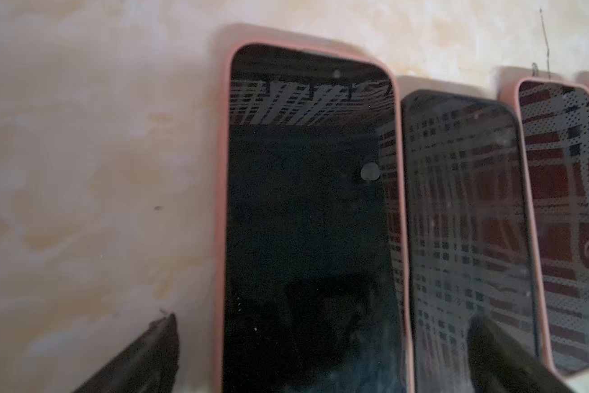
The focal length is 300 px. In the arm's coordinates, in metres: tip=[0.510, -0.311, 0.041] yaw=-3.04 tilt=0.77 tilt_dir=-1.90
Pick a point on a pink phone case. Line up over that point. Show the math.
Pink phone case: at (218, 223)
Going straight down, the gripper lands at: (307, 328)
Gap right in the picture ≈ -0.031 m
Gap up in the picture ≈ 0.033 m
Picture right, in the arm's axes = (cos(yaw), sin(yaw)) = (cos(-3.04), sin(-3.04)) = (-0.995, -0.101)
Picture up, in the arm's axes = (-sin(yaw), cos(yaw)) = (0.101, -0.995)
Move = gap right × picture right + gap up × picture up = -0.031 × (-0.995, -0.101) + 0.033 × (0.101, -0.995) = (0.034, -0.030) m
Target = tip + move = (0.510, -0.311) + (0.034, -0.030) = (0.544, -0.341) m
Length of the move = √(0.034² + (-0.030)²) = 0.045 m
Lined up before moving (within 0.02 m)? 0.045 ≥ 0.02, so no
